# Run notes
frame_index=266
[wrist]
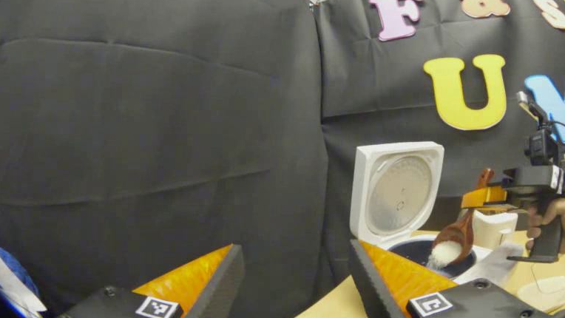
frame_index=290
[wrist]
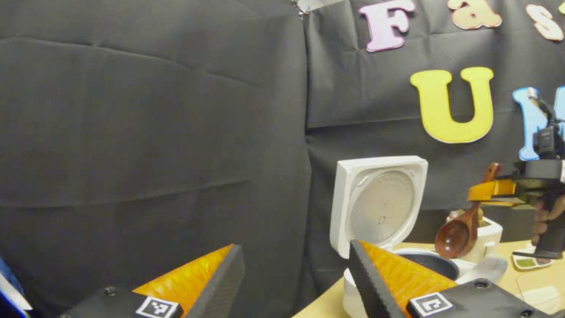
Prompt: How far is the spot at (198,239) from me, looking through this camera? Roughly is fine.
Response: 67 centimeters.

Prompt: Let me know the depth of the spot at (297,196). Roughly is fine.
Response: 110 centimeters.

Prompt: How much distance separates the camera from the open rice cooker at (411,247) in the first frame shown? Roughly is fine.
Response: 51 centimeters.

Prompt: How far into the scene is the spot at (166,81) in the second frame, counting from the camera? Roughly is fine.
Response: 58 centimeters.

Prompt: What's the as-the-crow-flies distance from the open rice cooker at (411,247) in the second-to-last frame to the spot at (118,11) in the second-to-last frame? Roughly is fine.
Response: 107 centimeters.

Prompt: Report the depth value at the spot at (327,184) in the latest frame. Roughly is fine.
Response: 112 centimeters.

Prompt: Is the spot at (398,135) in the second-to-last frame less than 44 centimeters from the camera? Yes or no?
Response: No.

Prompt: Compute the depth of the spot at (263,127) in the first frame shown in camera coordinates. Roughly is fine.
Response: 86 centimeters.

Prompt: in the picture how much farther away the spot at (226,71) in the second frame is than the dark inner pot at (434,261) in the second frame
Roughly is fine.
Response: 32 centimeters.

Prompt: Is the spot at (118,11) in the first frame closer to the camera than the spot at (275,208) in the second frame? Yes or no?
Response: Yes.

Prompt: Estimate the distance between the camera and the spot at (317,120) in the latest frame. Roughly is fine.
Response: 114 centimeters.

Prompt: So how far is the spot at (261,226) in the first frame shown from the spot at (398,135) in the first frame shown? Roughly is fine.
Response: 70 centimeters.

